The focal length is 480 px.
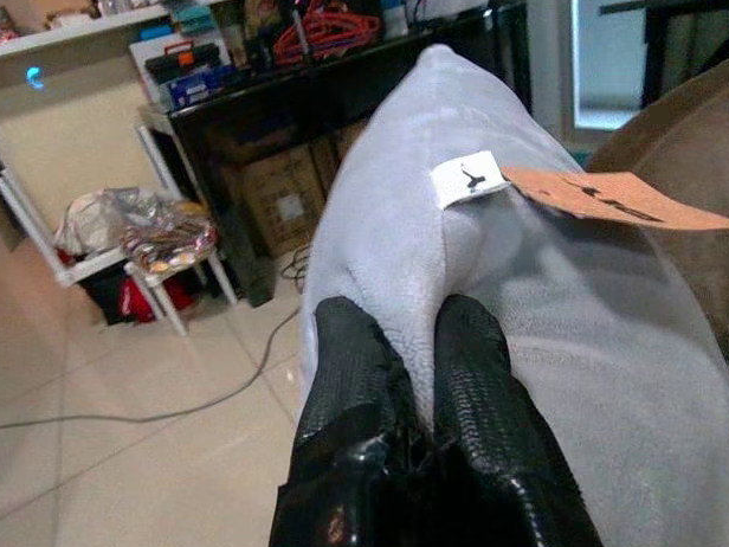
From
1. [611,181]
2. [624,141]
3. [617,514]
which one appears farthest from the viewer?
[624,141]

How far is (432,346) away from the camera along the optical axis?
0.07m

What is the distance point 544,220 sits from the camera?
0.398 ft

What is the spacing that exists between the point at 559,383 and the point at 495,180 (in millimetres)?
47

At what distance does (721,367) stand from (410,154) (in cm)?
10.7

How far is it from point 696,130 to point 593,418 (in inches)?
20.98

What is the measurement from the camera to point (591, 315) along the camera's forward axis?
0.372 feet

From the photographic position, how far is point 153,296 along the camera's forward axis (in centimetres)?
163.5

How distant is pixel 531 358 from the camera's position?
0.10 meters

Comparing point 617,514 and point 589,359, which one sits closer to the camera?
point 617,514

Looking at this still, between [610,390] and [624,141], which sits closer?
[610,390]

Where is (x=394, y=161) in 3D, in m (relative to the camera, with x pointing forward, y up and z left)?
(0.139, 0.032, -0.009)

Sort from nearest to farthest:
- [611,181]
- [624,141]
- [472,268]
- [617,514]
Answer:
[617,514], [472,268], [611,181], [624,141]

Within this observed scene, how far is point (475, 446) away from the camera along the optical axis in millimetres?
59

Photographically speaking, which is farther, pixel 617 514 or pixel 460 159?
pixel 460 159

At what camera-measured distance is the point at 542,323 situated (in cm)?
10.9

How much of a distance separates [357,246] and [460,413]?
0.177 feet

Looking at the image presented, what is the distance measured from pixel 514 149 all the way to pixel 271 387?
1173 mm

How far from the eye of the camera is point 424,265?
0.09 metres

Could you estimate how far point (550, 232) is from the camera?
0.396ft

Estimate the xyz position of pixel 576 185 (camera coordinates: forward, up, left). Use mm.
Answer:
(125, 23, -56)

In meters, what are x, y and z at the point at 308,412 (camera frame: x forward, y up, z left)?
(0.067, -0.020, 0.008)

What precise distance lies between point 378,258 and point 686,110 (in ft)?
1.83
